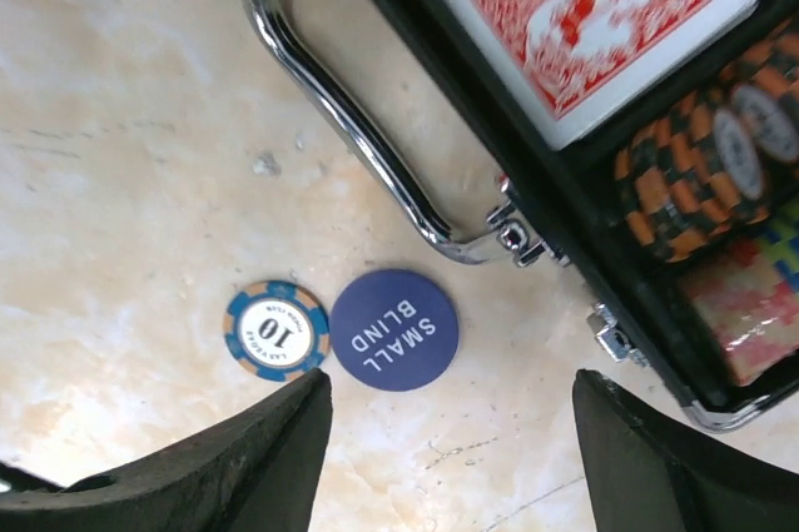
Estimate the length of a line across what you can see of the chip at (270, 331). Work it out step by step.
Actual size ≈ 3.9 cm
Opposite edges: (224, 331), (328, 331)
Size in the image = 328 - 224 = 104 px
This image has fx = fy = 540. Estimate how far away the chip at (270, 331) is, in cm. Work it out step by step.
Distance = focal length * actual size / size in the image = 540 * 3.9 / 104 = 20.2 cm
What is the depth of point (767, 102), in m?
0.141
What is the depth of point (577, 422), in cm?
14.6
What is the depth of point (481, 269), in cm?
19.7
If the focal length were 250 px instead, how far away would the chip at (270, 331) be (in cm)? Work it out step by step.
Distance = focal length * actual size / size in the image = 250 * 3.9 / 104 = 9.4 cm
